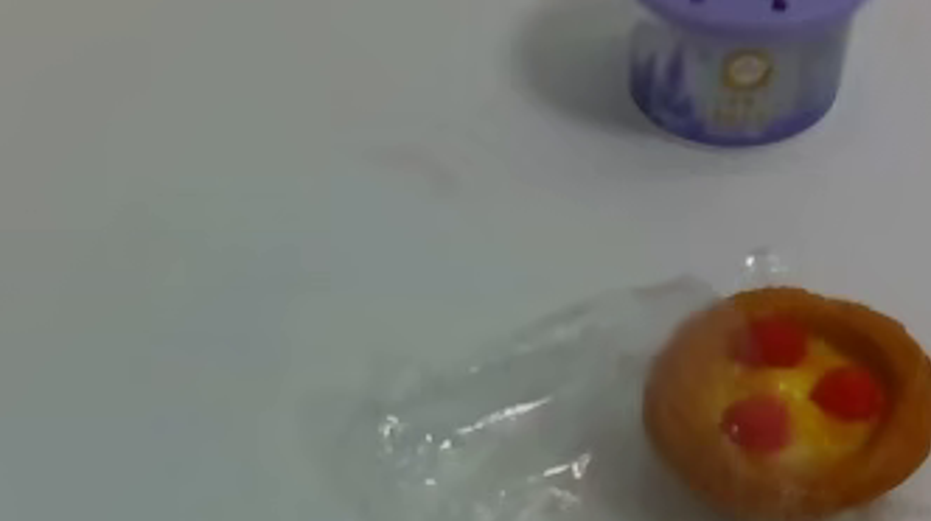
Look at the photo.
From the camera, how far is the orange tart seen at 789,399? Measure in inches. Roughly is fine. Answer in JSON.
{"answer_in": 17}
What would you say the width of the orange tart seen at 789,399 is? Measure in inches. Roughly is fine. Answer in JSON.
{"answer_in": 3}
